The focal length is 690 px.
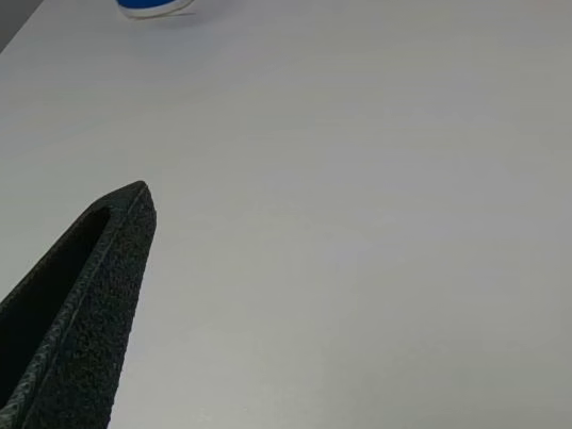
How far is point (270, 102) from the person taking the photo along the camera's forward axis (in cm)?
41.1

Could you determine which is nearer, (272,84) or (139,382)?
(139,382)

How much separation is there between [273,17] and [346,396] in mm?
333

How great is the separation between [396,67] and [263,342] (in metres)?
0.213

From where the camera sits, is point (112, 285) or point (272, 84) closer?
point (112, 285)

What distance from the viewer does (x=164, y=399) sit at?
0.263 metres

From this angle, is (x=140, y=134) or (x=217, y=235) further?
(x=140, y=134)

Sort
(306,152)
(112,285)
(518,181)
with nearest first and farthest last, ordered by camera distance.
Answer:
(112,285), (518,181), (306,152)

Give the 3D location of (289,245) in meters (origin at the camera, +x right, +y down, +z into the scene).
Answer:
(0.002, 0.014, 0.313)

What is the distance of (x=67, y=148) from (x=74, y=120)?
0.030 metres

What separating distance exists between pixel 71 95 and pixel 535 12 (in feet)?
1.009

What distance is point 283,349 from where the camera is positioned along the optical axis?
0.881 ft

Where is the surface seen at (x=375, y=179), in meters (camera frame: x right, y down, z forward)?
(0.045, -0.017, 0.337)

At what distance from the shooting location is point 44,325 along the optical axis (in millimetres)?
95

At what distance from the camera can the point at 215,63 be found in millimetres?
463

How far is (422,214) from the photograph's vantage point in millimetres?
311

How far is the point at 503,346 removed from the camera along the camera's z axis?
0.248m

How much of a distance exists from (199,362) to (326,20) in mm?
291

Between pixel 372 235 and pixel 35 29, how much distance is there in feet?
1.236

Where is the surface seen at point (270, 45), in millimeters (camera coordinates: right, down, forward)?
(-9, -114, 469)

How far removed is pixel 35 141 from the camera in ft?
1.404

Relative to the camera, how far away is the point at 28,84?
1.605 ft

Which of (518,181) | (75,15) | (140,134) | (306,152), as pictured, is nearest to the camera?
(518,181)
